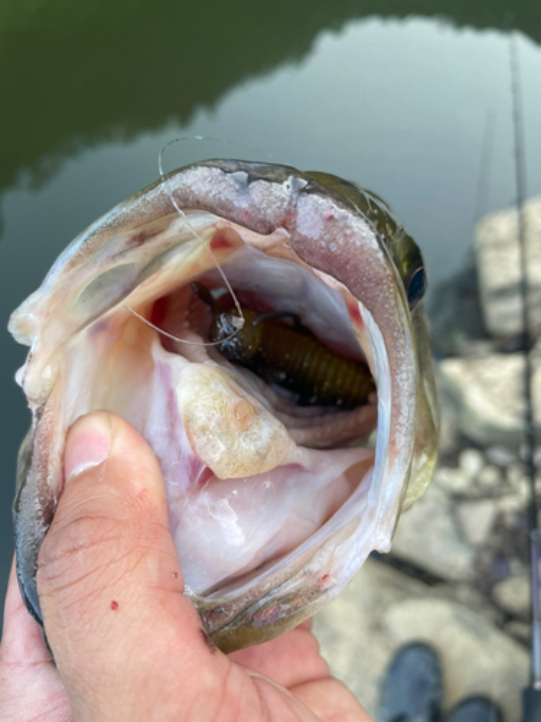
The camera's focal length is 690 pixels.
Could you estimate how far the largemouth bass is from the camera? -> It's about 15.4 centimeters away.
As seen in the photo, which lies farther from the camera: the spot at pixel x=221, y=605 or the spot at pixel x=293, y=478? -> I think the spot at pixel x=293, y=478.
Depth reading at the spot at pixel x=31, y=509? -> It's roughly 14.9 centimeters from the lens.
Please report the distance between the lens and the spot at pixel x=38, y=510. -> Around 14.9 centimeters.
